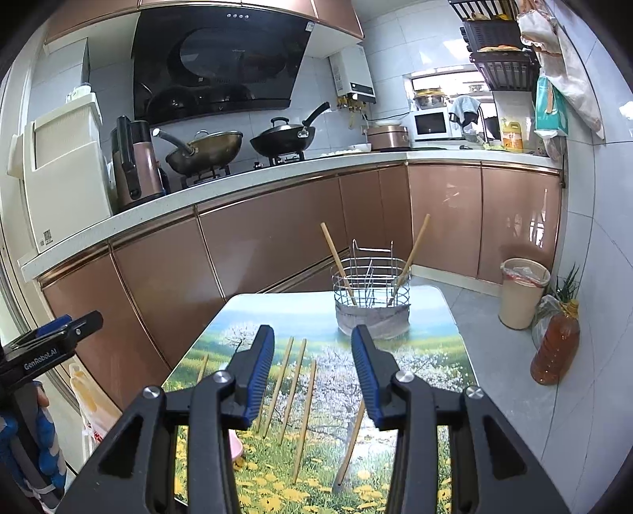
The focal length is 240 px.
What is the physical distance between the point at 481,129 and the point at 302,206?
136.5cm

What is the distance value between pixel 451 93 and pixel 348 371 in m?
2.023

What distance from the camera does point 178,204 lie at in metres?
0.545

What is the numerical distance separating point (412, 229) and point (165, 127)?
1.485m

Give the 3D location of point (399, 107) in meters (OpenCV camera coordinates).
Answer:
(0.682, -1.256, 1.534)

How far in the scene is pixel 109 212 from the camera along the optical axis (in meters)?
0.433

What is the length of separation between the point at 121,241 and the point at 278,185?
1.635ft

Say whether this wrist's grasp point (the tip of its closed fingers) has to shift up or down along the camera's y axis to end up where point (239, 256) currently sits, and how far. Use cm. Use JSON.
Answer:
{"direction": "up", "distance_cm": 6.5}

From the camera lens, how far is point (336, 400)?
337 mm

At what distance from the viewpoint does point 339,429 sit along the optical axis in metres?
0.289

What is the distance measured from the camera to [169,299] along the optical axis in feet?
1.904

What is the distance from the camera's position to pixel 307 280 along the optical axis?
901 millimetres

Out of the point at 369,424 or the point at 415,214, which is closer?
the point at 369,424

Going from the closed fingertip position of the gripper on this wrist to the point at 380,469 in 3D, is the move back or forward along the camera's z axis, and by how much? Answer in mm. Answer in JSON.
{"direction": "forward", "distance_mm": 88}

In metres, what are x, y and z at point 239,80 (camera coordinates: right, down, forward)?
(-0.364, -0.913, 0.895)

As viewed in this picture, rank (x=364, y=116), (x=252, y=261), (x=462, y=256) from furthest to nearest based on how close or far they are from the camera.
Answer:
1. (x=364, y=116)
2. (x=462, y=256)
3. (x=252, y=261)

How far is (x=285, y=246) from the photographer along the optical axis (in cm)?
80.9

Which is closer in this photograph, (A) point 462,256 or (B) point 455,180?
(B) point 455,180

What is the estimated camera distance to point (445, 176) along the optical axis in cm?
108.5

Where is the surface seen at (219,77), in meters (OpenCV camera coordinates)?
(-0.438, -0.881, 0.811)

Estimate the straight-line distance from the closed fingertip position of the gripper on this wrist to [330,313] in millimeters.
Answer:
439

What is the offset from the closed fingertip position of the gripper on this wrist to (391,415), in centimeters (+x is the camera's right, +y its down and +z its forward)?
(2.3, 1.0, -6.6)

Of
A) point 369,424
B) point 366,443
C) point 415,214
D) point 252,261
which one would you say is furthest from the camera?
point 415,214

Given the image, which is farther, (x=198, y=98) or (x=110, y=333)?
(x=198, y=98)

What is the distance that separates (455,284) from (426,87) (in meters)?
1.535

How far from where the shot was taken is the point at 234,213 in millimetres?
666

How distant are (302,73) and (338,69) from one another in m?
0.295
